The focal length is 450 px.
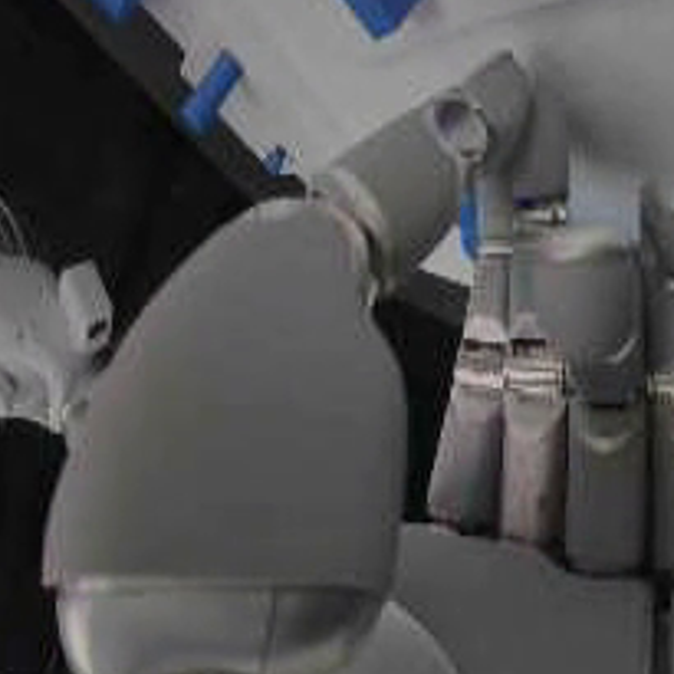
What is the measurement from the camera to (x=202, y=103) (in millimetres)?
215

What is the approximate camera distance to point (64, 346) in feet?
1.135

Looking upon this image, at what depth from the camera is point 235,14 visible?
0.618 ft

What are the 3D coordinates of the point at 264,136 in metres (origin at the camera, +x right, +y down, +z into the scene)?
(-0.053, -0.110, 0.299)

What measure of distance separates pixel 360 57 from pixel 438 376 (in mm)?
658

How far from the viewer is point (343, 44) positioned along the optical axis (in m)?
0.161

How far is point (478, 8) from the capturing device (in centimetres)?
9.6

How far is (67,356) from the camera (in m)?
0.349

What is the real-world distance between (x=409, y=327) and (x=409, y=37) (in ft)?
2.530

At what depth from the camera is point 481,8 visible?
95 mm

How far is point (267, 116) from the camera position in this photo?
0.859ft

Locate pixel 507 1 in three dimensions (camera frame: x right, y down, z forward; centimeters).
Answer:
(3.9, -6.3, 8.8)

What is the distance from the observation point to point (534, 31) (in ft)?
0.323

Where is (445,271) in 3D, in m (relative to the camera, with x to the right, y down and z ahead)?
(0.075, -0.037, 0.307)
